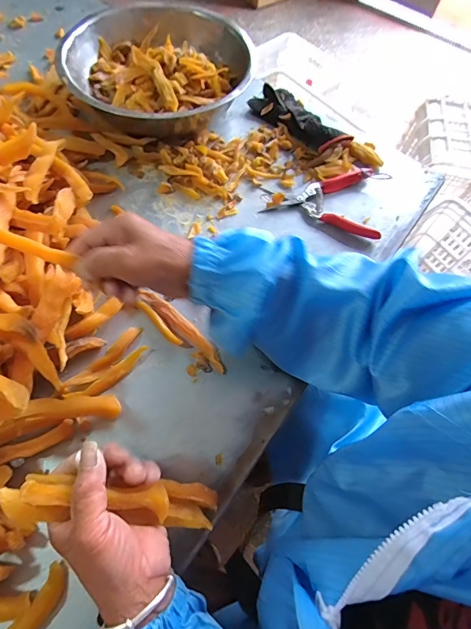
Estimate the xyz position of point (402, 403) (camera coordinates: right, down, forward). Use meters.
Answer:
(0.151, 0.081, 0.328)

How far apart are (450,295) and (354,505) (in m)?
0.187

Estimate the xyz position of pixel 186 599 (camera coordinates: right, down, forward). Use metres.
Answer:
(-0.040, 0.233, 0.289)

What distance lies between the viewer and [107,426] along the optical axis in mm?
395

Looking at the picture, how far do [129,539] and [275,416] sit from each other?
198 millimetres

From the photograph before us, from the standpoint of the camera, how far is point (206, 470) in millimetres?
383

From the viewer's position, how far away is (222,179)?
554 millimetres

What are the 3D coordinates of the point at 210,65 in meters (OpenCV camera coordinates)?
(-0.039, -0.391, 0.578)

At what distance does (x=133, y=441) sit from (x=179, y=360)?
10.4cm

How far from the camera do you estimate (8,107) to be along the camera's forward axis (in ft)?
1.613

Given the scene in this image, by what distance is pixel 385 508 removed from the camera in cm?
26.5

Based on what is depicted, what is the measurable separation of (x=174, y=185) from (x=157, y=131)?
0.089m

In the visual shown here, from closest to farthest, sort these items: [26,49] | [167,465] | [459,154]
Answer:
1. [167,465]
2. [26,49]
3. [459,154]

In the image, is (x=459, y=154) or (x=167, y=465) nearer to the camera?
(x=167, y=465)

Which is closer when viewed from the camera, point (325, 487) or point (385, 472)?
point (385, 472)

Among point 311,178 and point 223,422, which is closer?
point 223,422

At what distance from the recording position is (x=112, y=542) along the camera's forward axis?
0.854 ft

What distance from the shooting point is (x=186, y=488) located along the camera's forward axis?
1.063 ft

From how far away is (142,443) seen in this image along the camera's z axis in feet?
1.283

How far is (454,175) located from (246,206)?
3.666 ft

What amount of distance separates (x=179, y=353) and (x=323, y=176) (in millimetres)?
366

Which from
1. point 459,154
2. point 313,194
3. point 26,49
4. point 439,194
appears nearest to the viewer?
point 313,194

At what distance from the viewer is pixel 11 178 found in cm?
45.2
